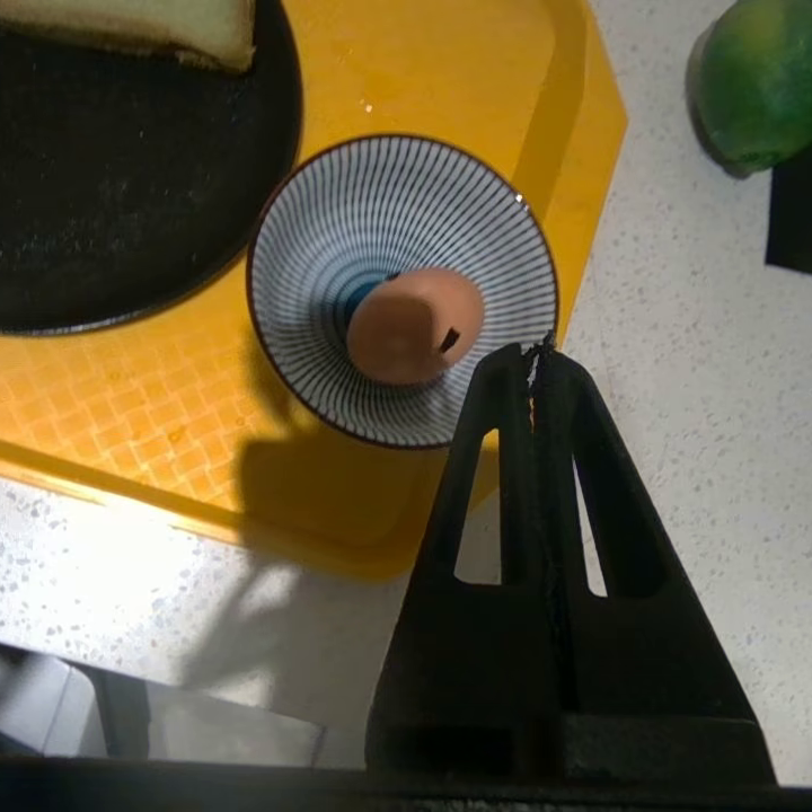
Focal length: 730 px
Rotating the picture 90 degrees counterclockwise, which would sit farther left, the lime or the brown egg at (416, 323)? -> the lime
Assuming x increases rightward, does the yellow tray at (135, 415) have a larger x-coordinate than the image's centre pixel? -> no
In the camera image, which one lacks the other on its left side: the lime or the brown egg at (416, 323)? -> the brown egg
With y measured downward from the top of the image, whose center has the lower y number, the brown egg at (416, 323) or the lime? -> the lime
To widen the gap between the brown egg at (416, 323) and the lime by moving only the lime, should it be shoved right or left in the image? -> right
